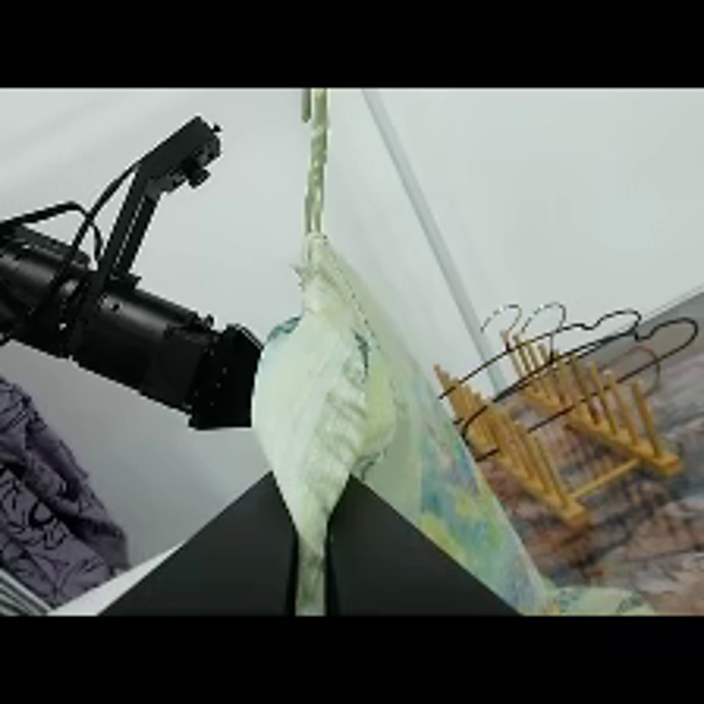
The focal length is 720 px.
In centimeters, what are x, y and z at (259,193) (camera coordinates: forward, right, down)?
(106.1, -6.8, -28.7)

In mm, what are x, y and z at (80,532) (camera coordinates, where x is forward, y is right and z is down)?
(1173, -366, 235)

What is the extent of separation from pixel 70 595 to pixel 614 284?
96.1cm

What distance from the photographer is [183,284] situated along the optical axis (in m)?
1.097

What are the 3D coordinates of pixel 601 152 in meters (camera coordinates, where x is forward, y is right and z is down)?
(1.044, 0.427, -0.340)

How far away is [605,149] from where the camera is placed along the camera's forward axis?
3.419 feet

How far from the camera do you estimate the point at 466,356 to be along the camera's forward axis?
1161 millimetres

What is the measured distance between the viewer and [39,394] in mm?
1182

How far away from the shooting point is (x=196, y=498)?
1.240 metres

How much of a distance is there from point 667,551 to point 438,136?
0.685 metres

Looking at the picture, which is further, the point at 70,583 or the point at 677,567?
the point at 70,583

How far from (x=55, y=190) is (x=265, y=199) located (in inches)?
12.13

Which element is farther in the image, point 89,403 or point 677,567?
point 89,403

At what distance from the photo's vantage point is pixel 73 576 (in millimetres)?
1120

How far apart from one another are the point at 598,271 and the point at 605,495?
49.4 cm

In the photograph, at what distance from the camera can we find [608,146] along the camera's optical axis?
1041 mm

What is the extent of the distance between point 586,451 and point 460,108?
0.536 metres

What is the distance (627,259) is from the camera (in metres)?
1.088

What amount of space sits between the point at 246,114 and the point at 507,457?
0.598 metres

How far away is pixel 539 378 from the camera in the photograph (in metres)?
1.009

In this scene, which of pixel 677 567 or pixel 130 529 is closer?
pixel 677 567
